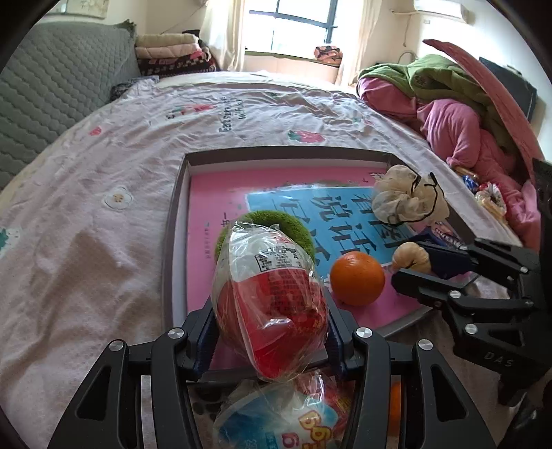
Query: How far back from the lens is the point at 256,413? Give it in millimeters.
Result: 62
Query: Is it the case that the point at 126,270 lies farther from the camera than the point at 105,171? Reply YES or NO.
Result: NO
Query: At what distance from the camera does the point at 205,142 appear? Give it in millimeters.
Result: 294
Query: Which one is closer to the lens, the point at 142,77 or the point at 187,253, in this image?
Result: point at 187,253
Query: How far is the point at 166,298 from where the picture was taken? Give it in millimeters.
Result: 104
